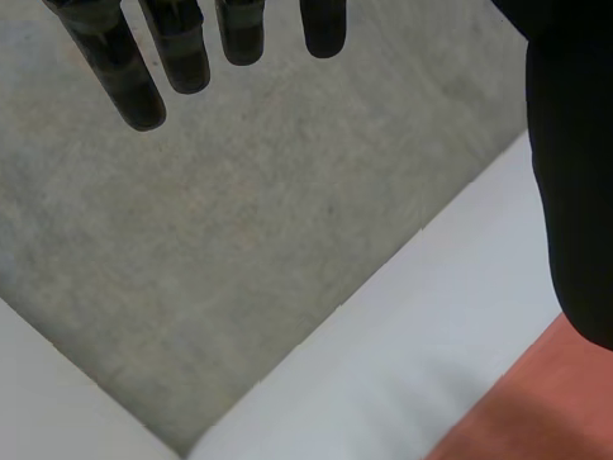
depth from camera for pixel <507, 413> Roughly 27.0 centimetres.
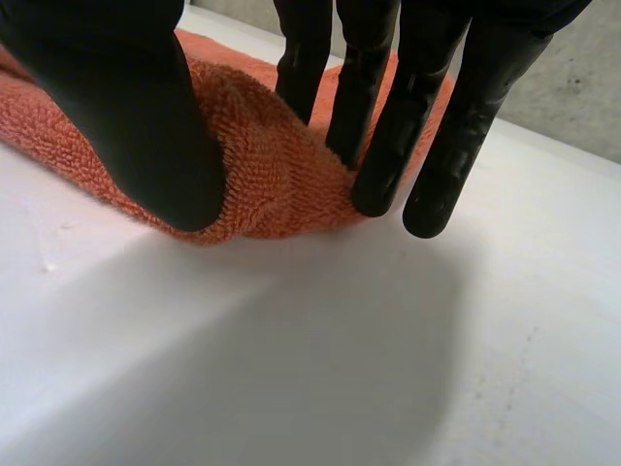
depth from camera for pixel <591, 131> Roughly 51.7 centimetres.
